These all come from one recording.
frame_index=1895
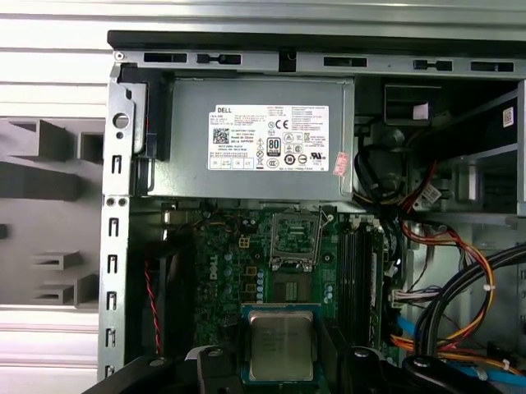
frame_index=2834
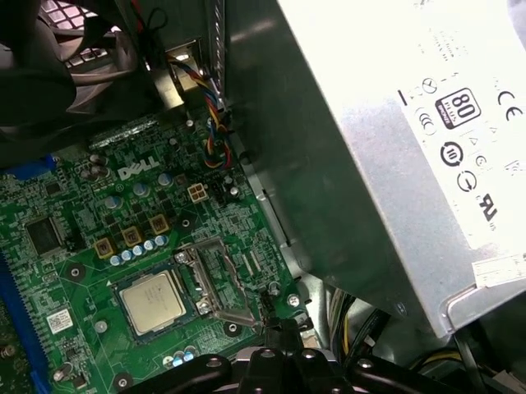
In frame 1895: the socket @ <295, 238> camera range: 34.8 centimetres.
